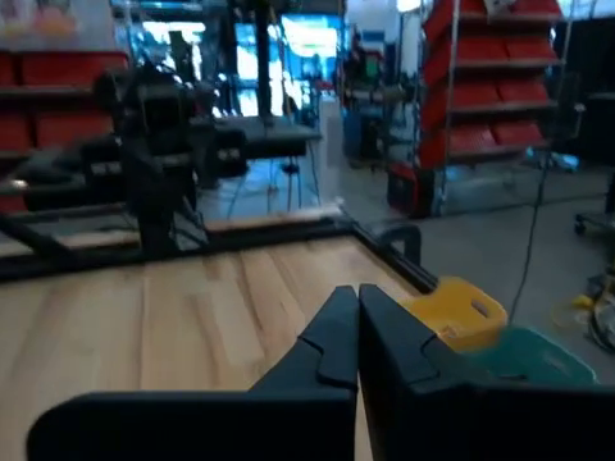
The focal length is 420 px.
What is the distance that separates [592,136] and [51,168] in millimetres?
3725

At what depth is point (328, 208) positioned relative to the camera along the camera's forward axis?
0.96 metres

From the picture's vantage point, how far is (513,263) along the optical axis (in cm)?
265.3

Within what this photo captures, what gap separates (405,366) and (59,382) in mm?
485

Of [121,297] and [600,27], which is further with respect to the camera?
[600,27]

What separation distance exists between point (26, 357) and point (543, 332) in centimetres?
211.3

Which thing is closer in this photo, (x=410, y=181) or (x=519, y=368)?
(x=519, y=368)

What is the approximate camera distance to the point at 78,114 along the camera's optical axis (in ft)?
7.43

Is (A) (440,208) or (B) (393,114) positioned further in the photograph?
(B) (393,114)

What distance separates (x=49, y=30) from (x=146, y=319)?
217.7cm

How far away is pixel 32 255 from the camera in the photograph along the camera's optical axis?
685 millimetres

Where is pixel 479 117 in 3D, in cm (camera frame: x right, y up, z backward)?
(143.2, 94.1, -346.2)

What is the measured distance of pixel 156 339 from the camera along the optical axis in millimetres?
507

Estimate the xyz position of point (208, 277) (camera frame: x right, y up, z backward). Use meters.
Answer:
(-0.156, -0.074, -0.657)

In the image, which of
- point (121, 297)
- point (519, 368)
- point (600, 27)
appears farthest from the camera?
point (600, 27)

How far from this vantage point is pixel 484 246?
2916 mm

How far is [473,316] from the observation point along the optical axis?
19.65 inches

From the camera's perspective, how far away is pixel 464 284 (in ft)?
1.68

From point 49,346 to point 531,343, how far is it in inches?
21.23

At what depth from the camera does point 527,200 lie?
3854 mm

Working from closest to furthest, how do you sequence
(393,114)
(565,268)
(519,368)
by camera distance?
(519,368)
(565,268)
(393,114)

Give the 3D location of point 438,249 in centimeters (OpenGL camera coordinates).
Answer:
(90.3, -12.8, -287.1)

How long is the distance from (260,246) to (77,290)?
0.30m
